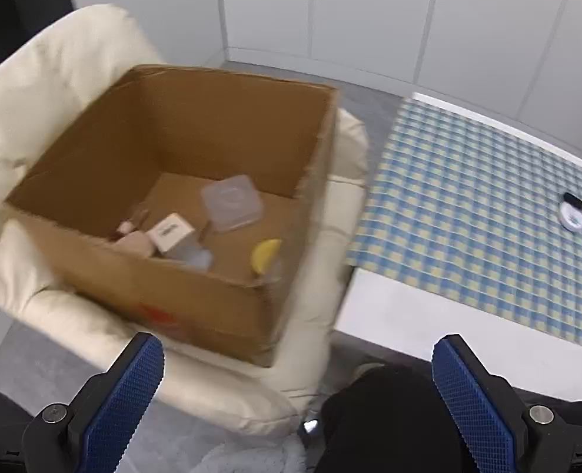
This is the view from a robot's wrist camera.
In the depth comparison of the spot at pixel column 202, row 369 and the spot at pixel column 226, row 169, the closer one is the spot at pixel column 202, row 369.
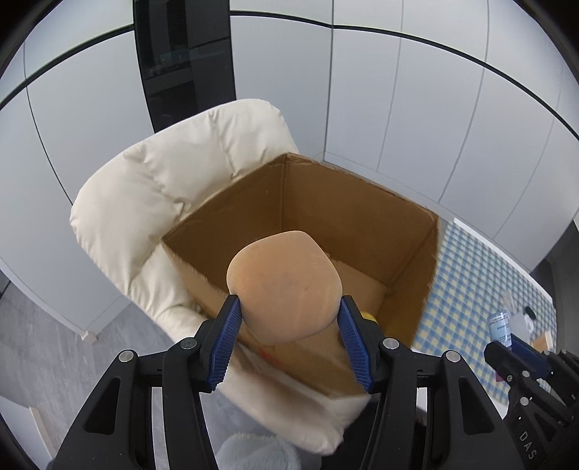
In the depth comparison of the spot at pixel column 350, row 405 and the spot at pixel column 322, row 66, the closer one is the spot at pixel column 350, row 405.
